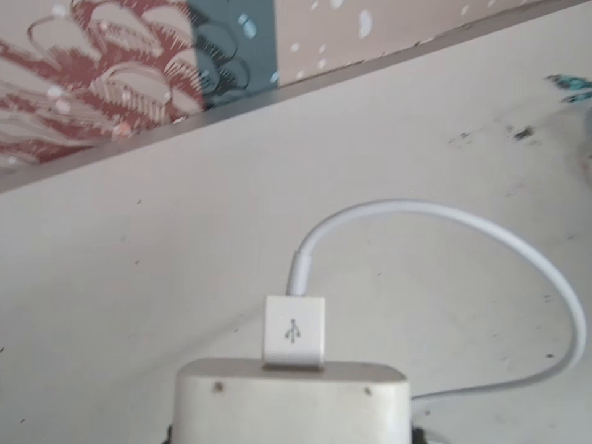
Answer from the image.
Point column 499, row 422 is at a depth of 10.4 inches.
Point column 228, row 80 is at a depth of 16.7 inches.
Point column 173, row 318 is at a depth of 11.2 inches.
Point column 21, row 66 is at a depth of 12.6 inches.
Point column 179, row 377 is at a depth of 3.1 inches.
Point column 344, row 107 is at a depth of 16.6 inches.
